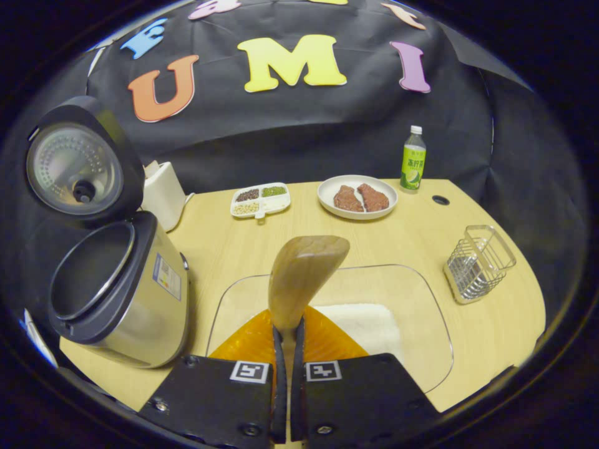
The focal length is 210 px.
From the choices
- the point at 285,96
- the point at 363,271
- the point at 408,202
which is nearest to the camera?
the point at 363,271

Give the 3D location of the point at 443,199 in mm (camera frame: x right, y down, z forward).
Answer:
(424, -85, 469)

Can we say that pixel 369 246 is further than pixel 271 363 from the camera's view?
Yes

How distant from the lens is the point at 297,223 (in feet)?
1.46

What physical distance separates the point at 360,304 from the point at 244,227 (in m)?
0.31

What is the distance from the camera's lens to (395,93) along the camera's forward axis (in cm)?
52.1

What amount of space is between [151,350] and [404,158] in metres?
0.66

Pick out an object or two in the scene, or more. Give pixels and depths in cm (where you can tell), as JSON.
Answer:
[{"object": "divided dish", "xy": [261, 201], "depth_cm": 51.7}, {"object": "wooden spoon", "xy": [302, 280], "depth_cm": 8.7}, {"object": "bottle", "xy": [413, 158], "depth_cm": 43.9}, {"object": "clear tray", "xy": [434, 324]}, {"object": "plate", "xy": [357, 196], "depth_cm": 50.8}, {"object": "wire chopstick holder", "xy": [478, 262]}]

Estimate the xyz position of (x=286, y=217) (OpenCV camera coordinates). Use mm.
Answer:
(-31, -19, 468)

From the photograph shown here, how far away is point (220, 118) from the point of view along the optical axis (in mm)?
550

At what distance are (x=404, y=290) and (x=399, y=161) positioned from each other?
632mm

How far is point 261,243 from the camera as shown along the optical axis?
398mm

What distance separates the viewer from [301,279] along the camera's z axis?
87 mm

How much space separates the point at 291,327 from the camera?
102 mm

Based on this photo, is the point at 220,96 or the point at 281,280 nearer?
the point at 281,280

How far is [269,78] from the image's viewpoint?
493 mm

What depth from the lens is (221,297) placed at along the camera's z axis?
28.8cm

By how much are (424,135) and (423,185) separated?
29.5cm
